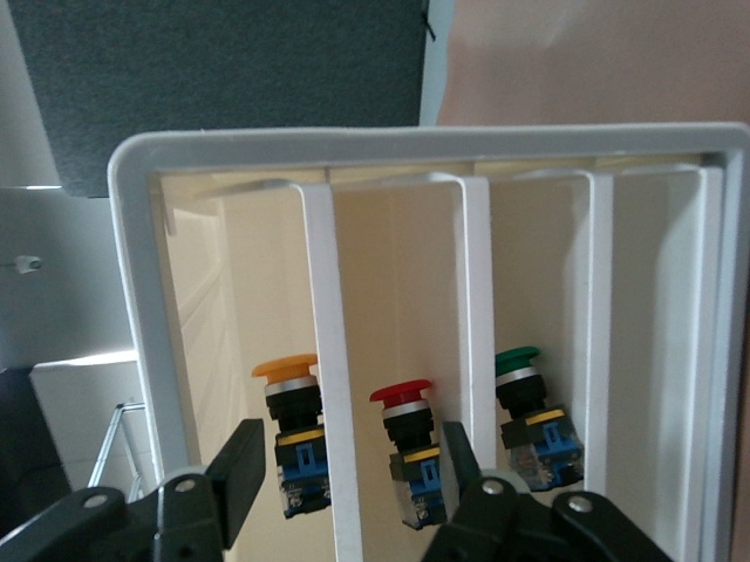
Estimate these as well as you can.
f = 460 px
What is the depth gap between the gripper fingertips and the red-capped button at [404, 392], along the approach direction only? 0.099 m
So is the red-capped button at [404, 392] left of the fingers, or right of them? right
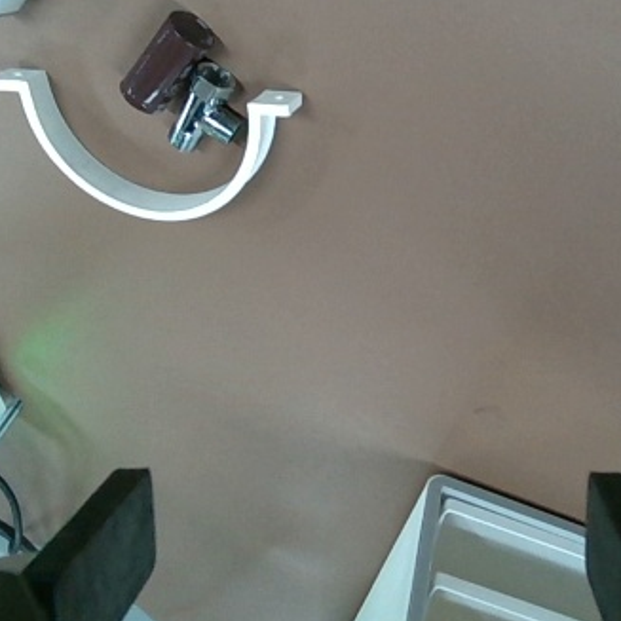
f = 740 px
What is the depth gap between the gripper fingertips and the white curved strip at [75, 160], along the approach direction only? 0.332 m
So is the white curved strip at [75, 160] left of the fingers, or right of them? left
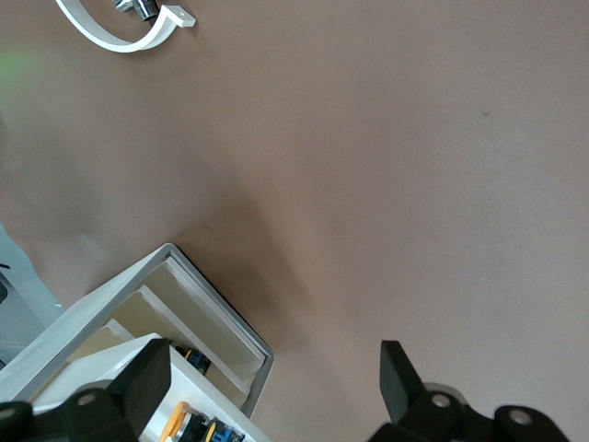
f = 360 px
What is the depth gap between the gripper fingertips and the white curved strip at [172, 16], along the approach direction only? 0.210 m
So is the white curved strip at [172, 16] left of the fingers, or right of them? left
